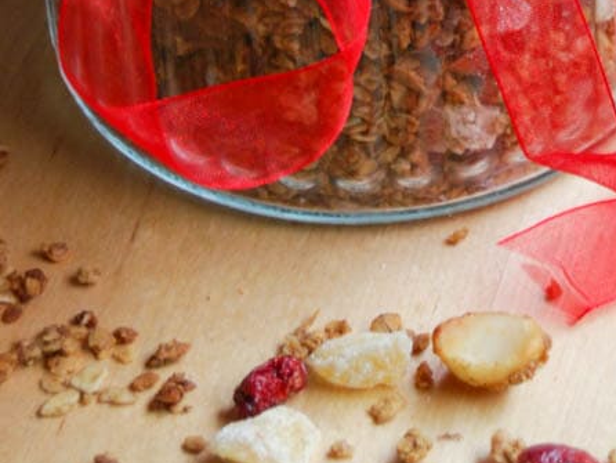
Teleop here, how wide is the chopped nut near (491, 348) so I can set the jaws? Roughly is fine.
About 0.01 m.

